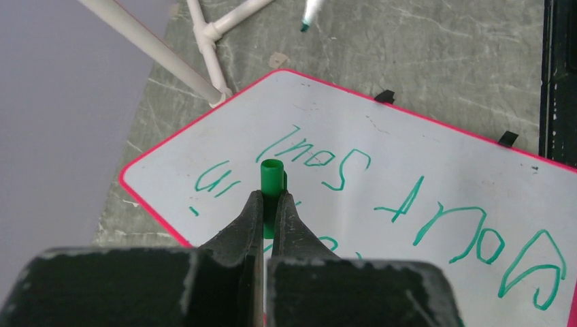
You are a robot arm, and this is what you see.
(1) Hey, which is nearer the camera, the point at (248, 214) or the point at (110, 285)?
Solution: The point at (110, 285).
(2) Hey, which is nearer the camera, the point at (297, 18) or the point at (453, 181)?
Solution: The point at (453, 181).
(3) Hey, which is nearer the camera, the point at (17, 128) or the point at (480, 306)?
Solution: The point at (480, 306).
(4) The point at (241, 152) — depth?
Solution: 348 millimetres.
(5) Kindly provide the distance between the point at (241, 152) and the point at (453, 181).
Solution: 229 millimetres.
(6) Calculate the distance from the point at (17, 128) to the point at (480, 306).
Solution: 651 millimetres.
